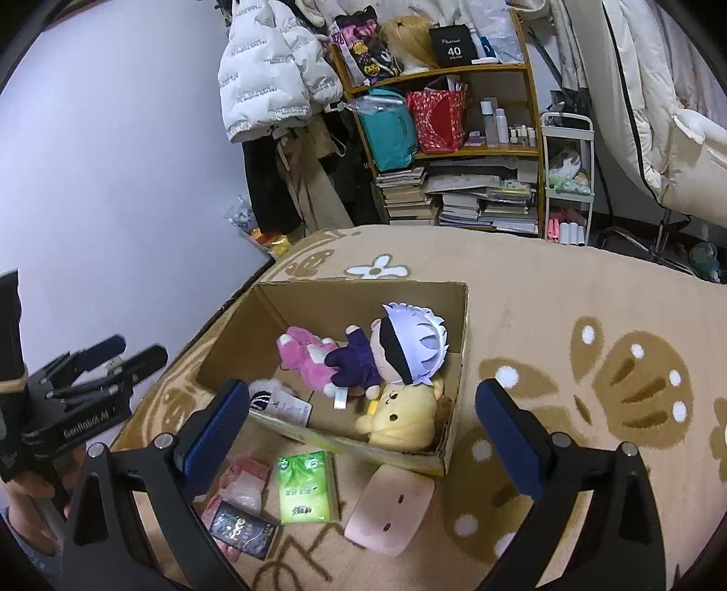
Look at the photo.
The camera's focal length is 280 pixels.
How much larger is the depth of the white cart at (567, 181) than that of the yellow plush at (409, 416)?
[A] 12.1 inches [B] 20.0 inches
B
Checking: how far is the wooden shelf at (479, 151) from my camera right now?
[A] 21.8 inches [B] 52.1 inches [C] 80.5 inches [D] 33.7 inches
D
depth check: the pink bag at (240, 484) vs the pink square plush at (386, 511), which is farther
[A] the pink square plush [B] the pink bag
B
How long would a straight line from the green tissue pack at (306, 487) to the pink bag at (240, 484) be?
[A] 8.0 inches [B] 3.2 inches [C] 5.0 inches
B
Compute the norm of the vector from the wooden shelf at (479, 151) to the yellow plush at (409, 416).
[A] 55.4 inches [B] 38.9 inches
B
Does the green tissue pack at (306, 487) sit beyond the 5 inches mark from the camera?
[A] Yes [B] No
A
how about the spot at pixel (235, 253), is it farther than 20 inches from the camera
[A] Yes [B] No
A
